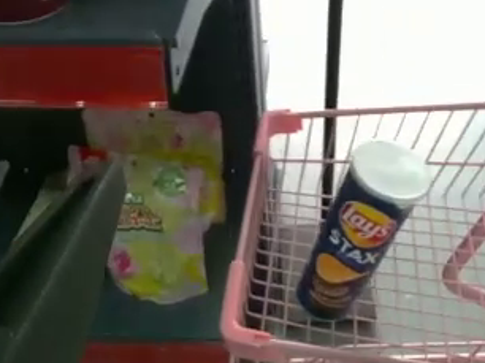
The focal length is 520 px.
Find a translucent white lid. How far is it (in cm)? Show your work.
Position in the image: (389, 170)
Opposite edges: (352, 152), (426, 189)
Size in the image = sqrt((426 - 352)^2 + (189 - 152)^2) = 83 px
Physical size: about 6.5 cm
Distance from the camera = focal length * physical size / size in the image = 520 * 6.5 / 83 = 40.7 cm
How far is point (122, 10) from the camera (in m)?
0.357
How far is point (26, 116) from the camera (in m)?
0.766
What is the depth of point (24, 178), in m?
0.830
